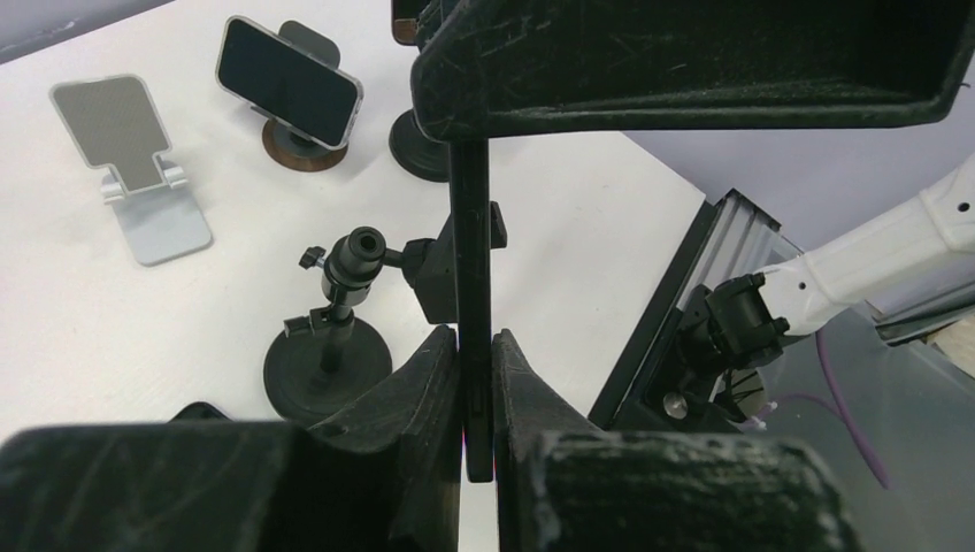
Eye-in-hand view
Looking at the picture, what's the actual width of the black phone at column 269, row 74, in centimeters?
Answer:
7.2
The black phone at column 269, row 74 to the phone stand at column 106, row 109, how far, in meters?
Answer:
0.144
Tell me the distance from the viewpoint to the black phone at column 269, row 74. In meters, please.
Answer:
0.490
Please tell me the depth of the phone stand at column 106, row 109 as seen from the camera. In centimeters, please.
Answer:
40.2
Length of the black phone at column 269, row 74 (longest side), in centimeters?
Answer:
14.6
